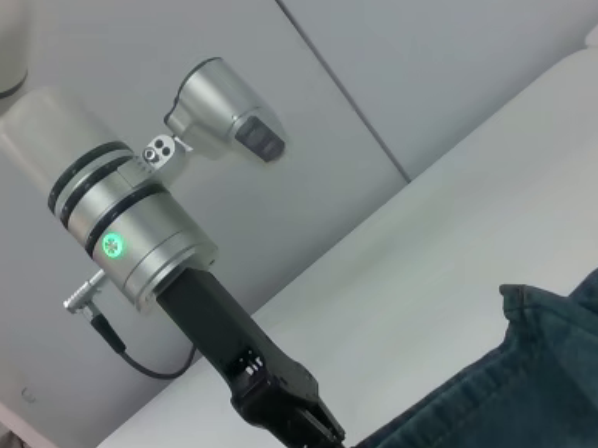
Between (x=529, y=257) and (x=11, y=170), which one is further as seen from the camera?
(x=11, y=170)

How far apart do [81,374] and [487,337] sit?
42.8 cm

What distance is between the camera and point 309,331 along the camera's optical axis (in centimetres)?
74.6

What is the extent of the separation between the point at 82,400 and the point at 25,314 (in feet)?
0.333

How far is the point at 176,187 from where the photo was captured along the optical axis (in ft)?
2.732

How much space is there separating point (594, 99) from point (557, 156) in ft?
0.256

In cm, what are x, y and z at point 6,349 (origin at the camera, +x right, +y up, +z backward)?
(-26.1, -11.3, -82.9)

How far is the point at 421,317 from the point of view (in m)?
0.648

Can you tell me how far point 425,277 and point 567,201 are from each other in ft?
0.375

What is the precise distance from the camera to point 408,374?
0.596 meters

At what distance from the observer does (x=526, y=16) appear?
88.9 centimetres

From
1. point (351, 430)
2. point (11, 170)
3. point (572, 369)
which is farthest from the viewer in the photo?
point (11, 170)

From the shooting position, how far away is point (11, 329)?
82.5 centimetres

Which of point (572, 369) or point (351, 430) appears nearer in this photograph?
point (572, 369)

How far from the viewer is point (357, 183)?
2.888 feet

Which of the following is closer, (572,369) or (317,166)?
(572,369)

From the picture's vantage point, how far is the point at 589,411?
0.460m

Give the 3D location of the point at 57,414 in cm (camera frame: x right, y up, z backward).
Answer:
(-22.4, -17.7, -86.2)

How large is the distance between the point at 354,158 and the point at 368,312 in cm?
21.1

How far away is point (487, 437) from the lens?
490mm

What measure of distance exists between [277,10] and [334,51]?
6.5 centimetres

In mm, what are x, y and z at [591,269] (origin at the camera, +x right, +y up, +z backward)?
(172, -27, -562)

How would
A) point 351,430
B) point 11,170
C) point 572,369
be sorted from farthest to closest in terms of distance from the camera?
point 11,170, point 351,430, point 572,369
